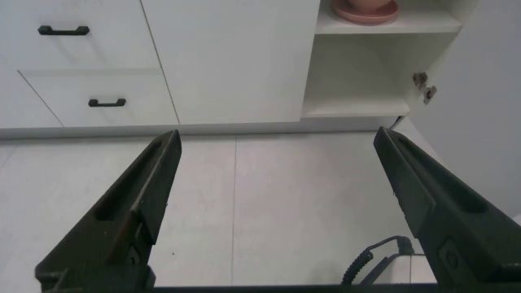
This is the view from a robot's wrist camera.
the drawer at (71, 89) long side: 361 mm
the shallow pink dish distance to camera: 663 mm
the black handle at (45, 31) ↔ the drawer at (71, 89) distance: 181 mm
